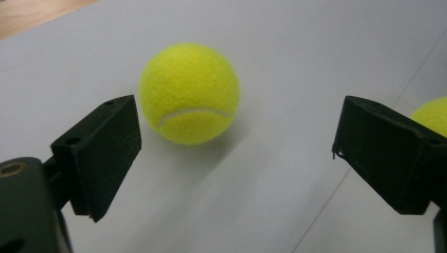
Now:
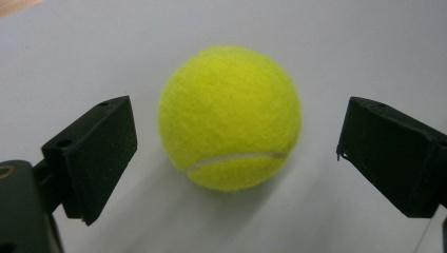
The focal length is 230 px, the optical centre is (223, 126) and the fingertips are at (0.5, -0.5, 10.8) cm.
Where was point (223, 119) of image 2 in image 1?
[177, 85]
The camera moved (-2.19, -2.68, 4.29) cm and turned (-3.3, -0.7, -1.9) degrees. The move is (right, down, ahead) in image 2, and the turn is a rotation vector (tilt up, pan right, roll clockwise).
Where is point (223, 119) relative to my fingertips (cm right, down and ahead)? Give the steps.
Same point in image 1: (177, 85)
Lens distortion: small
Corrected for the turn = (177, 85) rotated by (3.3, 0.7, 1.9) degrees = (181, 70)
Disparity in y = 70 − 119 = -49 px
Pixels from centre = 70 − 126 = -56 px
Depth = (focal length × move down − pixels from centre × move ahead) ÷ disparity = (230 × (-2.68) − (-56) × 4.29) ÷ (-49) = (-616.4 − (-240.24)) ÷ (-49) = -376.16 ÷ (-49) = 7.7 cm
Right of the camera = (x − centre x) × depth ÷ focal length = (223 − 223) × 7.7 ÷ 230 = 0.0 cm
Down from the camera = (y − centre y) × depth ÷ focal length = (119 − 126) × 7.7 ÷ 230 = -0.2 cm
Offset = (right, down, depth) − fingertips = (0.0, -0.2, 7.7) − (0.5, -0.5, 10.8) = (-0.5, 0.3, -3.1) cm
Between the fingers? maybe
